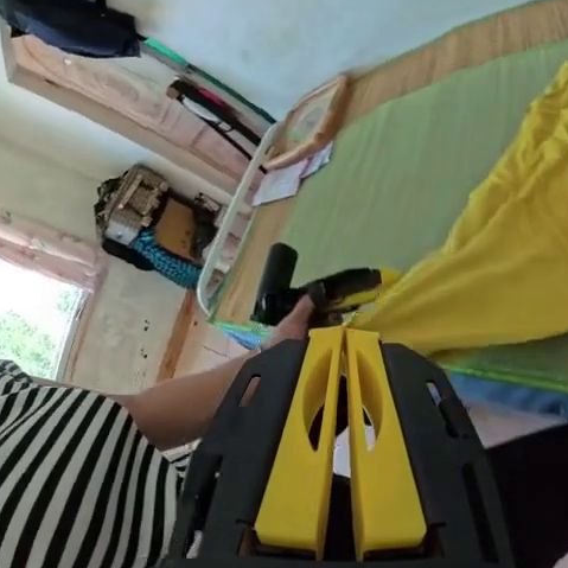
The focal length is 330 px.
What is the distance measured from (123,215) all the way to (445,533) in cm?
297.7

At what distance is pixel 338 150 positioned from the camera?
43.05 inches

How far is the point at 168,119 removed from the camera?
6.968 ft

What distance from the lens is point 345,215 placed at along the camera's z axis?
2.920 feet

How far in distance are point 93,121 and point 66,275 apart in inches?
60.63

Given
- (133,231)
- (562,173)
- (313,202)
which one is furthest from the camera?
(133,231)

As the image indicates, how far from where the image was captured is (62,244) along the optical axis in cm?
304.3

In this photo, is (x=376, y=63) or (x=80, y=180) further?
(x=80, y=180)

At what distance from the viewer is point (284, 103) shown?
157.9 centimetres

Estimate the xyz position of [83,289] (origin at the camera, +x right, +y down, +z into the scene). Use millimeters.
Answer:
(-2077, -5, 3173)

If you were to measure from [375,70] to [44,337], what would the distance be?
148.47 inches

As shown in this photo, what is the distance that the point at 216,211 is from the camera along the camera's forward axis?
3042mm

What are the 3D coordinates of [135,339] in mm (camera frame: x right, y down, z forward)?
(-1609, 546, 3410)

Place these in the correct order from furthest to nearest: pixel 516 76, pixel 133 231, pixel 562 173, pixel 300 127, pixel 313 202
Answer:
pixel 133 231 > pixel 300 127 > pixel 313 202 > pixel 516 76 > pixel 562 173

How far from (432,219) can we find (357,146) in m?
0.49

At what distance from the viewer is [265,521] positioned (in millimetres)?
55

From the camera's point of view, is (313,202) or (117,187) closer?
(313,202)

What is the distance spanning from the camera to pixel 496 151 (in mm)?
561

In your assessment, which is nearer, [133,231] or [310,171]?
[310,171]

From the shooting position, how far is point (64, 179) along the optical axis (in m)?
3.19

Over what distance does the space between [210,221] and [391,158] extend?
2.42 meters

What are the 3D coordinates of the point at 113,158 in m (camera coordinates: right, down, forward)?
(-1.559, -1.161, 2.782)

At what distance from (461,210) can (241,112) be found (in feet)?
4.80
